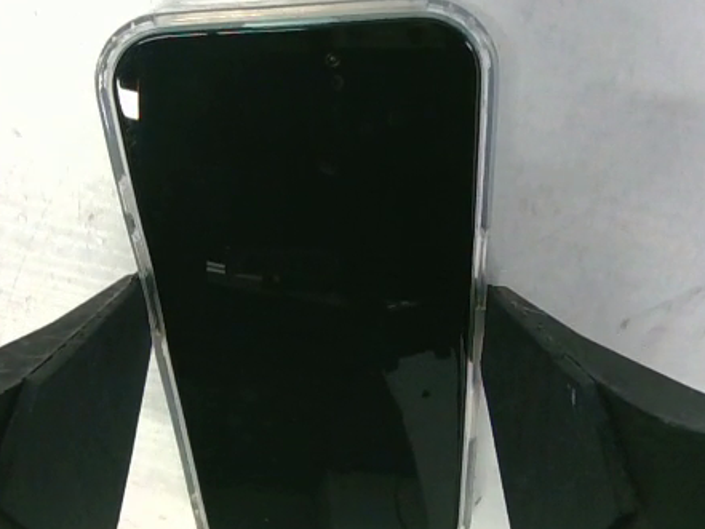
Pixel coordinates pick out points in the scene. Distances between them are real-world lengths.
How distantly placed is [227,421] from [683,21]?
134 millimetres

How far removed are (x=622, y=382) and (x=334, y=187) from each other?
65mm

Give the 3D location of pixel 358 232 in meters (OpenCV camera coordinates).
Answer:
(0.001, -0.007, 0.133)

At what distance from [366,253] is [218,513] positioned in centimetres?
8.9

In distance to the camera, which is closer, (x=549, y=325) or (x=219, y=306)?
(x=549, y=325)

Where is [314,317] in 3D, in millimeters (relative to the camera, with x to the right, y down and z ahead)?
(-9, 12, 143)

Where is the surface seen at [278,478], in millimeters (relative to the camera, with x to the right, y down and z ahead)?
(-19, 56, 169)

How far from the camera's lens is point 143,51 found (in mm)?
114

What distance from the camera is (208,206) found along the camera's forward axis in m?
0.130

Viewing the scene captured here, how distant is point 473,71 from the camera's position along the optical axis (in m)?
0.118

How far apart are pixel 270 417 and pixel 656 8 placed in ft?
0.405

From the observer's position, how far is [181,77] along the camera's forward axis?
117 mm

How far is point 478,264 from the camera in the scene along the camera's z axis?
140 mm

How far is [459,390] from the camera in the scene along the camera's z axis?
154 millimetres

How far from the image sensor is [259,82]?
118mm

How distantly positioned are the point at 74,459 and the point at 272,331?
0.055 meters

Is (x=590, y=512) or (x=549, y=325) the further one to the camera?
(x=549, y=325)

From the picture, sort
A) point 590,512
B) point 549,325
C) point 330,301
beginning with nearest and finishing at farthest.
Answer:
1. point 590,512
2. point 549,325
3. point 330,301

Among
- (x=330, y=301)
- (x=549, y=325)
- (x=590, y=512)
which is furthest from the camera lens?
(x=330, y=301)

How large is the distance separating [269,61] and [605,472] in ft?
0.286

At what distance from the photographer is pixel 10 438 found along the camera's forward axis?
7.8 centimetres

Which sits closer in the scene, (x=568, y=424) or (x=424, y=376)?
(x=568, y=424)

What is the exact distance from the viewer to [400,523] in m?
0.177
